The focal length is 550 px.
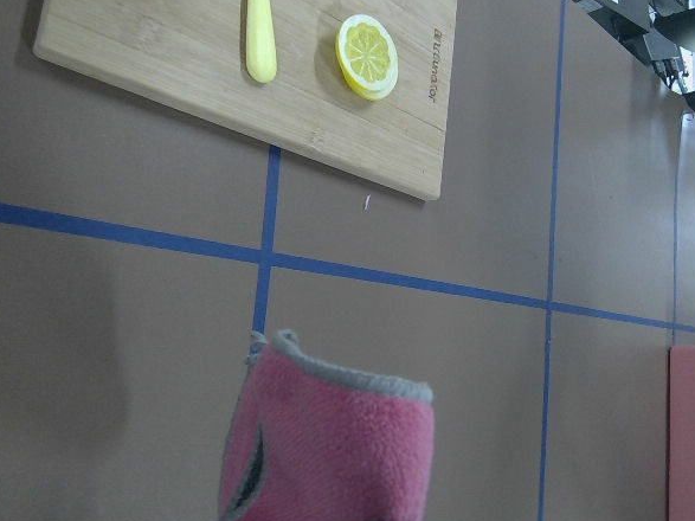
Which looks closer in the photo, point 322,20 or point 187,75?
point 187,75

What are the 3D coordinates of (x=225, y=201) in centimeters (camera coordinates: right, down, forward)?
(-8.3, -4.0, 37.4)

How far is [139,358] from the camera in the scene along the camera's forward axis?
0.332 meters

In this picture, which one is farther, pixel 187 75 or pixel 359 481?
pixel 187 75

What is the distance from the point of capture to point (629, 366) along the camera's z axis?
77.7 cm

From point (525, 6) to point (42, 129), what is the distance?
0.548 m

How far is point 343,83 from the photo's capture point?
426 millimetres

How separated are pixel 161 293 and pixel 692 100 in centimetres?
104.6

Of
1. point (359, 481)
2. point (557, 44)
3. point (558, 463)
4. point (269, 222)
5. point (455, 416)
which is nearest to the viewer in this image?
point (359, 481)

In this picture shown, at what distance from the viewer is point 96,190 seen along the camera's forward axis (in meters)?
0.320

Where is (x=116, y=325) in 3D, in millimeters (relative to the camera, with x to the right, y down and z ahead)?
(-135, 38, 324)

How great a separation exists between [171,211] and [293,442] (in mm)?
235

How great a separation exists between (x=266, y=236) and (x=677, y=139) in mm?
855

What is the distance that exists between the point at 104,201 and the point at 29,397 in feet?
0.375

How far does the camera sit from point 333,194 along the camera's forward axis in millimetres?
436

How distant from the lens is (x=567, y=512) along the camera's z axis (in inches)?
25.48

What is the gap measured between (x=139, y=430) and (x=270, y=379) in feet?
0.686

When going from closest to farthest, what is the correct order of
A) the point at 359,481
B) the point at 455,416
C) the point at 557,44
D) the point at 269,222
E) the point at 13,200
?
1. the point at 359,481
2. the point at 13,200
3. the point at 269,222
4. the point at 455,416
5. the point at 557,44

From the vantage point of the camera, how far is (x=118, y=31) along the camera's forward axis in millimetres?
316

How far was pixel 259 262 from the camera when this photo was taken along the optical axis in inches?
15.34

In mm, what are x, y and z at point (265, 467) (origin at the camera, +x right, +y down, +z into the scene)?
(-23, 59, 156)

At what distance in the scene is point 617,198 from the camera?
2.542ft

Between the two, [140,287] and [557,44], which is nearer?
[140,287]
